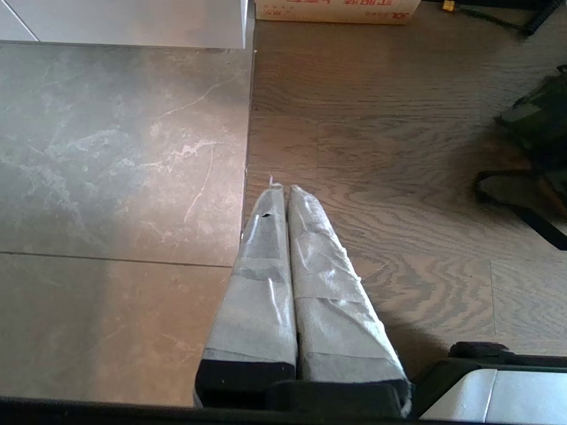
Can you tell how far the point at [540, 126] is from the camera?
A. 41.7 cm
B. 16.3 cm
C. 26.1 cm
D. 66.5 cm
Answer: D. 66.5 cm
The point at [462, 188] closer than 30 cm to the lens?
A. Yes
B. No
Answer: B. No
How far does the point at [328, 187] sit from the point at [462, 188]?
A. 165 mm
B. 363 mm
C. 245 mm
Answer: C. 245 mm
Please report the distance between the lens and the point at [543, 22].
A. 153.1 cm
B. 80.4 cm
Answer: B. 80.4 cm
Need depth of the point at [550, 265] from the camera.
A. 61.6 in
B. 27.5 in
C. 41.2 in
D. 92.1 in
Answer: B. 27.5 in
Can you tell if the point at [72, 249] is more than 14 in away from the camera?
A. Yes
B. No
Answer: A. Yes
